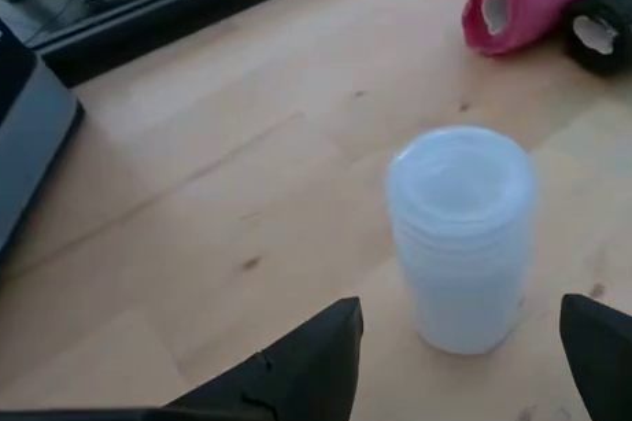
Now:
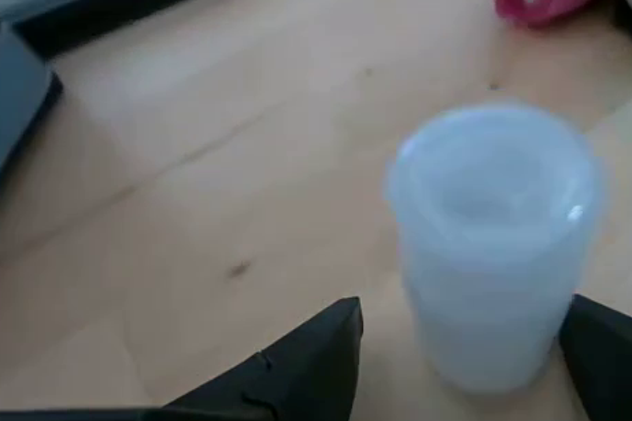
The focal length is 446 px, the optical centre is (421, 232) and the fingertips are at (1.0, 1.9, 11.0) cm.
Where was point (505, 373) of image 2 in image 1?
[478, 335]
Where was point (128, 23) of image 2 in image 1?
[142, 55]
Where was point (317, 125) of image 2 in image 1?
[313, 142]
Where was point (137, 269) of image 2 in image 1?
[160, 268]
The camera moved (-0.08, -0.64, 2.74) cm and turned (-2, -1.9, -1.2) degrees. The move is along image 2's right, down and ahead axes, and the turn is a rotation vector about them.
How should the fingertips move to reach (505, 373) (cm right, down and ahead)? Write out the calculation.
Match in image 1: (478, 335)
Lens distortion: small
With the camera's turn undone = (478, 335) rotated by (2, 1.9, 1.2) degrees = (491, 320)
Parallax in y = 320 - 373 = -53 px
Pixels from centre = 320 - 232 = 88 px
Depth = (focal length · move down - pixels from centre · move ahead) / parallax = (446 · (-0.64) - 88 · 2.74) / (-53) = (-285.44 - 241.12) / (-53) = -526.56 / (-53) = 9.9 cm
Right of the camera = (x - centre x) · depth / focal length = (505 - 421) · 9.9 / 446 = 1.9 cm
Down from the camera = (y - centre y) · depth / focal length = (373 - 232) · 9.9 / 446 = 3.1 cm
Offset = (right, down, depth) - fingertips = (1.9, 3.1, 9.9) - (1.0, 1.9, 11.0) = (0.9, 1.2, -1.1) cm
Would the fingertips close on that exact spot? yes
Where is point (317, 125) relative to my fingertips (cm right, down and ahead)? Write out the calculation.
Match in image 1: (313, 142)
Lens distortion: small
With the camera's turn undone = (313, 142) rotated by (2, 1.9, 1.2) degrees = (330, 124)
Parallax in x = 330 - 317 = 13 px
Pixels from centre = 330 - 421 = -91 px
Depth = (focal length · move right - pixels from centre · move ahead) / parallax = (446 · (-0.08) - (-91) · 2.74) / 13 = (-35.68 - (-249.34)) / 13 = 213.66 / 13 = 16.4 cm
Right of the camera = (x - centre x) · depth / focal length = (317 - 421) · 16.4 / 446 = -3.8 cm
Down from the camera = (y - centre y) · depth / focal length = (125 - 232) · 16.4 / 446 = -3.9 cm
Offset = (right, down, depth) - fingertips = (-3.8, -3.9, 16.4) - (1.0, 1.9, 11.0) = (-4.8, -5.8, 5.4) cm
Would the fingertips close on that exact spot? no
